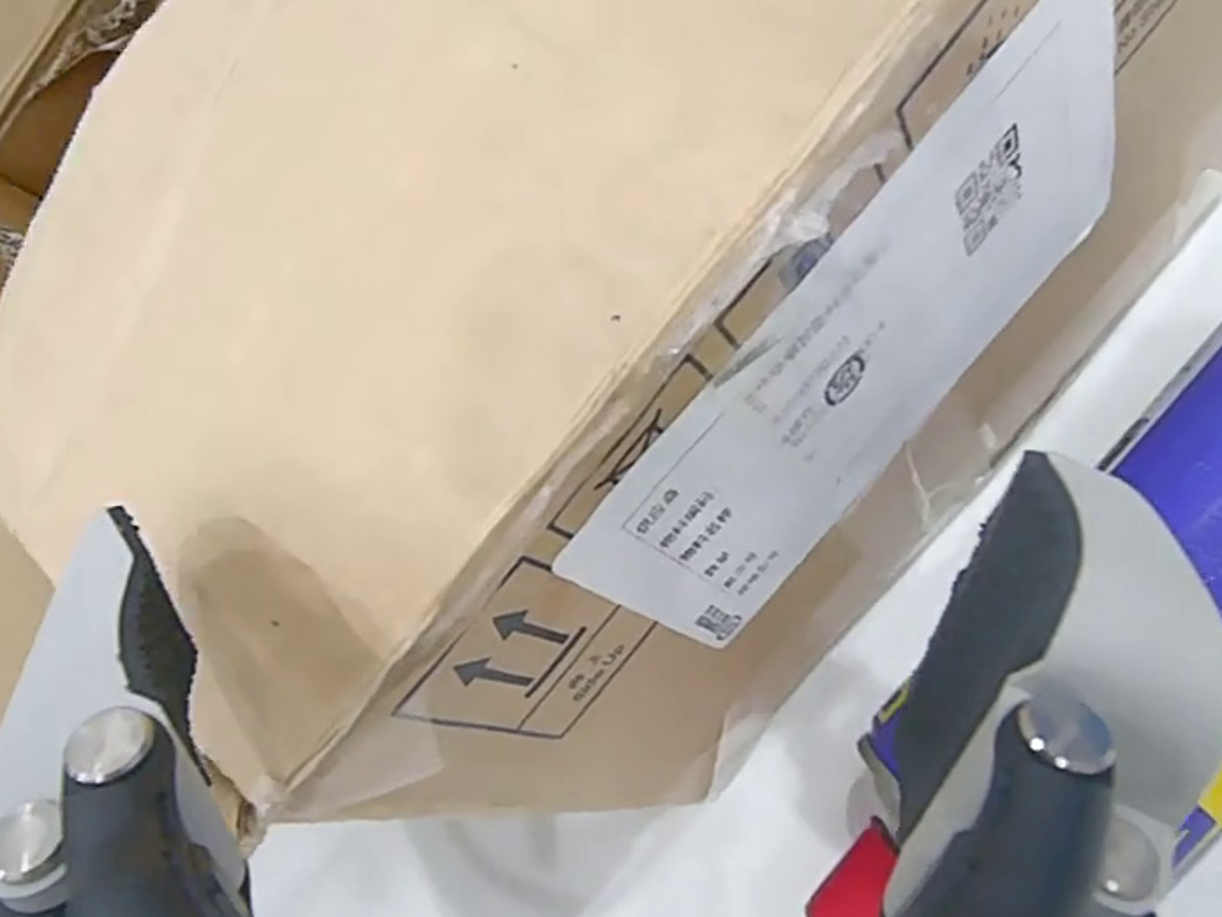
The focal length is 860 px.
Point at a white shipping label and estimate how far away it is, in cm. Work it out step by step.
Pixel: (827, 392)
Edges: (633, 611), (1114, 59)
Size in pixels = sqrt((1114 - 633)^2 + (611 - 59)^2) = 732 px
Actual size ≈ 13.9 cm
Distance from the camera = focal length * actual size / size in pixels = 860 * 13.9 / 732 = 16.3 cm
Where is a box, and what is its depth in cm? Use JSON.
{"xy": [459, 198], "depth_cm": 13.8}
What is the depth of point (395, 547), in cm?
13.5
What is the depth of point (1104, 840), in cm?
6.7
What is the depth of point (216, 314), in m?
0.155
